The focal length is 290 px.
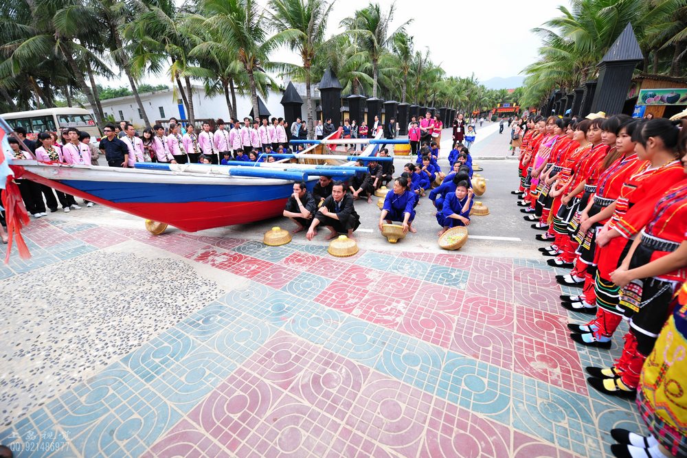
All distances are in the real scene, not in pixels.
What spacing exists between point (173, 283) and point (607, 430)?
165 inches

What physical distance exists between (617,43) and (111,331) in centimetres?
1145

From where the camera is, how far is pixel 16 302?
3305mm

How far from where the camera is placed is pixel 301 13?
12.1m

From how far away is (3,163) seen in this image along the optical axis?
2.18m

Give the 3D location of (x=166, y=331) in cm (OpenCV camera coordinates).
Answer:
(-170, 98, 278)

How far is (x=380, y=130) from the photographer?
10406 mm

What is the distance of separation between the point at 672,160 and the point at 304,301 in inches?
121

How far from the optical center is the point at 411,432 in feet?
6.04

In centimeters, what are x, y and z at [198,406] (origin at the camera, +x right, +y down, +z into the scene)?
(-102, 125, 203)

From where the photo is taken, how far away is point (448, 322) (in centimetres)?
277

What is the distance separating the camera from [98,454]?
1.78 m

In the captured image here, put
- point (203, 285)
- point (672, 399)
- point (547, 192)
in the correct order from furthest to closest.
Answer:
point (547, 192), point (203, 285), point (672, 399)

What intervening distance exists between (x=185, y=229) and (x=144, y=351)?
2.22 meters

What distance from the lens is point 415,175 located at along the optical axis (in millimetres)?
6684

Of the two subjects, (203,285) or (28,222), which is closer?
(28,222)

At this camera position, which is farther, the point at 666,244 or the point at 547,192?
the point at 547,192

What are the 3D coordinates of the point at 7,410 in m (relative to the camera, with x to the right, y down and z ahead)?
(-2.40, 1.30, 2.07)

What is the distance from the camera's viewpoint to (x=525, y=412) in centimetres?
194

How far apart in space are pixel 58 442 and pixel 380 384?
2.13 m

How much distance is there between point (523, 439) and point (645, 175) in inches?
75.4

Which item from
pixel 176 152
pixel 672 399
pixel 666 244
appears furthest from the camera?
pixel 176 152
